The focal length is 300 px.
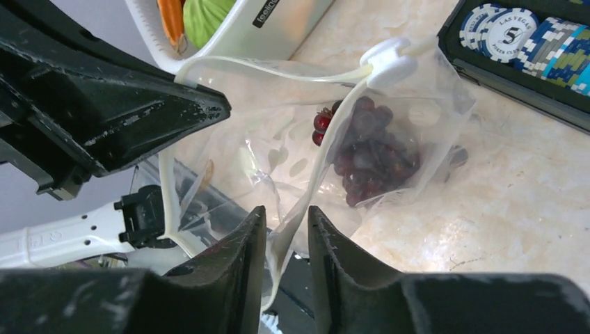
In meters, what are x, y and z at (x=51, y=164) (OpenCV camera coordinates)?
(-0.128, -0.002, 0.156)

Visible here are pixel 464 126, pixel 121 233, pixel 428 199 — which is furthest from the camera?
pixel 121 233

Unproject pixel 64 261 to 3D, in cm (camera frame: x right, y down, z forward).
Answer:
(-30.2, 12.2, 38.9)

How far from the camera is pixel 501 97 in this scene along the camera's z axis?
0.280m

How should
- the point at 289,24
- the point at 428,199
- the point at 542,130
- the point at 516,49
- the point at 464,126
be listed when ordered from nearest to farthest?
the point at 516,49, the point at 542,130, the point at 464,126, the point at 428,199, the point at 289,24

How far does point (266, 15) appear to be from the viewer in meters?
0.339

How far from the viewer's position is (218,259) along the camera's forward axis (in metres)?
0.081

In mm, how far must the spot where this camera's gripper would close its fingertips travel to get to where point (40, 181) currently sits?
131

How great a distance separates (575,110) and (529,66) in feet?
0.146

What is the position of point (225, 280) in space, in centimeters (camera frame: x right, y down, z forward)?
(-1.5, 2.4, 6.4)

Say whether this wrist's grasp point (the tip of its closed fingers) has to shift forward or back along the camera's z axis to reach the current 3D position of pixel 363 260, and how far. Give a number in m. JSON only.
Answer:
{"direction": "back", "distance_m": 0.066}

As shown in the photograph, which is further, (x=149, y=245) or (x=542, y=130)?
(x=149, y=245)

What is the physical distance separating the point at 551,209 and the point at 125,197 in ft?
1.602

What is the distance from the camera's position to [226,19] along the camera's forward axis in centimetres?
30.8

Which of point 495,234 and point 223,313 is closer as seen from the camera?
point 223,313

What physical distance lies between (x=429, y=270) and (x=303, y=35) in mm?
328

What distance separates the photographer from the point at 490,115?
0.935 feet

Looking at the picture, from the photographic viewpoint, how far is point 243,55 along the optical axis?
1.217ft

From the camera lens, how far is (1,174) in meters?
0.550

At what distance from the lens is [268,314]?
0.442 meters

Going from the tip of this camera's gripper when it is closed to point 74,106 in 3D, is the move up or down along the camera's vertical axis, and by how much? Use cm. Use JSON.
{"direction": "up", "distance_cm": 5.3}

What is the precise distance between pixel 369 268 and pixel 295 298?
14.70 inches

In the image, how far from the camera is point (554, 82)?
0.216m

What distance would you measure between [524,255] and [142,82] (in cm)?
32.8

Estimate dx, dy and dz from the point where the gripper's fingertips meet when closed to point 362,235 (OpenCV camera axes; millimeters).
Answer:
(86, 60, 213)
